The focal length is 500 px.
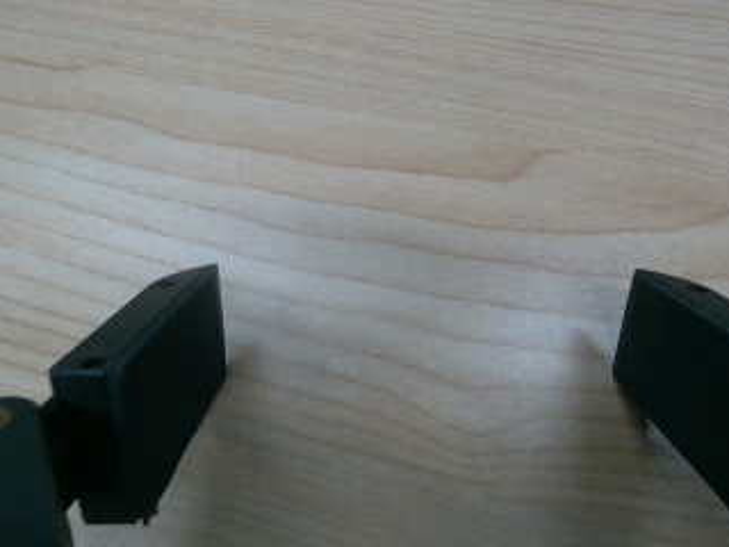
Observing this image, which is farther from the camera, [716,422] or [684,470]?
[684,470]

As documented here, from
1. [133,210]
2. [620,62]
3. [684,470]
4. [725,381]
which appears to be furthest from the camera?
[620,62]

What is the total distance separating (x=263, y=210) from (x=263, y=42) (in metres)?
0.061

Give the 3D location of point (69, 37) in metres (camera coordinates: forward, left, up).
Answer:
(0.151, 0.090, 0.072)

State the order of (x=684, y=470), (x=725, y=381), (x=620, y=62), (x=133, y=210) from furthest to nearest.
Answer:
(x=620, y=62) → (x=133, y=210) → (x=684, y=470) → (x=725, y=381)

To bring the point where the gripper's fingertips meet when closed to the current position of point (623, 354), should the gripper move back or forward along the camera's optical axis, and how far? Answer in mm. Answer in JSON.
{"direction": "back", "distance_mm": 17}

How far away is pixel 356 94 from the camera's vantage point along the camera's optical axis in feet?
0.452

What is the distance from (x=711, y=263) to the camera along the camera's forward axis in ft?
0.367

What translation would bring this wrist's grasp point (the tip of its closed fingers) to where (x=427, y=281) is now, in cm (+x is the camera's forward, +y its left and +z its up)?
(-0.1, -0.4, 0.5)

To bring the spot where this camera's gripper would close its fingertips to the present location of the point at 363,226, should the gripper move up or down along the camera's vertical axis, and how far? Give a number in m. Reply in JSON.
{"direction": "up", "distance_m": 0.018}

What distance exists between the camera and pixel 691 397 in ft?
0.234

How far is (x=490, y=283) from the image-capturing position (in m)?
0.110

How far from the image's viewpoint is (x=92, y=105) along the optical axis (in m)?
0.137

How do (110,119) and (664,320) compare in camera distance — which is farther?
(110,119)

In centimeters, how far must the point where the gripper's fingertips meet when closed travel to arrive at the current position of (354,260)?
1.6

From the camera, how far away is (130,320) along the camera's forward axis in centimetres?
6.9

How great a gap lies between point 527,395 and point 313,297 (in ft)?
0.161

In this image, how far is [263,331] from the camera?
0.348 feet

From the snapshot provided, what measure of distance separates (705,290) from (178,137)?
12.3 centimetres

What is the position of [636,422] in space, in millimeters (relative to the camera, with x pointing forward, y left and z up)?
(96, -54, -29)

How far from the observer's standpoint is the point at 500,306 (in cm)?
10.8

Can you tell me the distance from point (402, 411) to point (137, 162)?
91mm

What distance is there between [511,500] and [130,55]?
154 millimetres

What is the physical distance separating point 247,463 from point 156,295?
38 millimetres

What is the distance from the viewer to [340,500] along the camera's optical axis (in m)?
0.091

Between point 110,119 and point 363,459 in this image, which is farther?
point 110,119

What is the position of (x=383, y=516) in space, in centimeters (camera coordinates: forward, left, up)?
(9.0, -0.4, -4.4)
